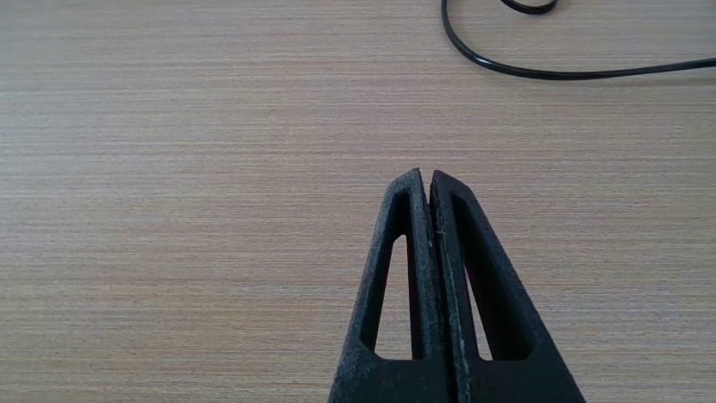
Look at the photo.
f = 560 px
Checking: how far is the surface at (x=681, y=61) from my camera right now? Tell me briefly.
Answer: About 11.3 in from the camera.
Checking: how far is the surface at (x=530, y=131) from my camera right now? Tell me briefly.
Answer: About 10.6 in from the camera.
Checking: how far is the surface at (x=385, y=54) from my camera right now? Tell me briefly.
Answer: About 12.2 in from the camera.
